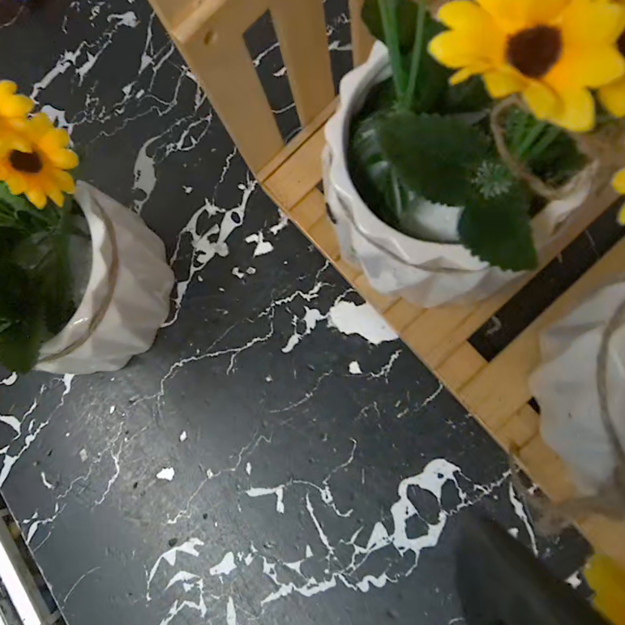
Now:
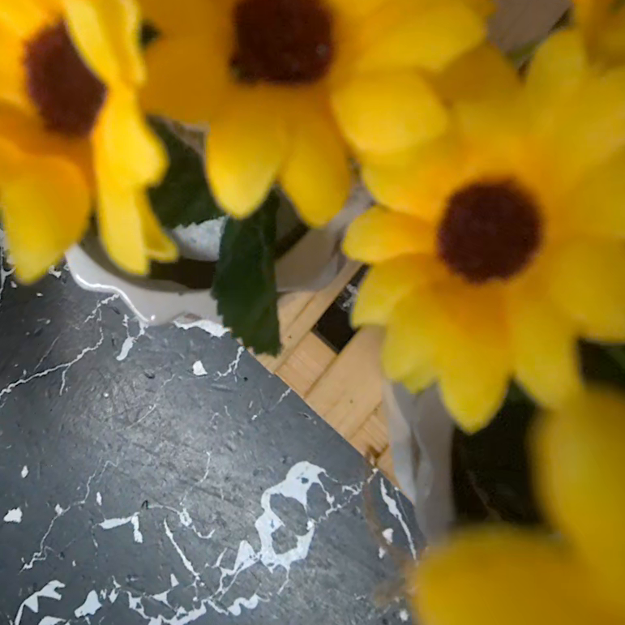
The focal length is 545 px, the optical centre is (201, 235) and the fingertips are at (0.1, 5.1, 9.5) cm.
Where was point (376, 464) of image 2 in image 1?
[515, 458]
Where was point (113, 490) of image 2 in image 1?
[263, 463]
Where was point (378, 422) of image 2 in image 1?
[520, 421]
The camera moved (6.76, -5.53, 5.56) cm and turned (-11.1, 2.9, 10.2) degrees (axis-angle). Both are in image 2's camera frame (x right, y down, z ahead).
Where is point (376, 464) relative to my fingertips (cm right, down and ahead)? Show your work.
Same point in image 1: (515, 458)
Lens distortion: small
Corrected for the turn = (515, 458) rotated by (11.1, -2.9, -10.2) degrees = (488, 288)
Shift in y = 288 − 464 = -176 px
Pixels from centre = 288 − 235 = 53 px
Depth = (focal length × move down − pixels from centre × move ahead) / shift = (545 × (-5.53) − 53 × 5.56) / (-176) = (-3013.85 − 294.68) / (-176) = -3308.53 / (-176) = 18.8 cm
Right of the camera ≈ 6.1 cm
Down from the camera ≈ 7.4 cm
From the fingertips = (right, down, depth) − fingertips = (6.1, 7.4, 18.8) − (0.1, 5.1, 9.5) = (6.0, 2.3, 9.3) cm
Is that point where the fingertips would close? no
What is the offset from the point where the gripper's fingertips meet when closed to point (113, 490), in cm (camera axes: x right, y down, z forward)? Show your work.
Same point in image 1: (263, 463)
Lens distortion: small
Corrected for the turn = (263, 463) rotated by (11.1, -2.9, -10.2) degrees = (260, 335)
Shift in y = 335 − 490 = -155 px
Pixels from centre = 335 − 235 = 100 px
Depth = (focal length × move down − pixels from centre × move ahead) / shift = (545 × (-5.53) − 100 × 5.56) / (-155) = (-3013.85 − 556) / (-155) = -3569.85 / (-155) = 23.0 cm
Right of the camera ≈ -3.7 cm
Down from the camera ≈ 10.1 cm
From the fingertips = (right, down, depth) − fingertips = (-3.7, 10.1, 23.0) − (0.1, 5.1, 9.5) = (-3.8, 5.0, 13.5) cm
Is that point where the fingertips would close? no
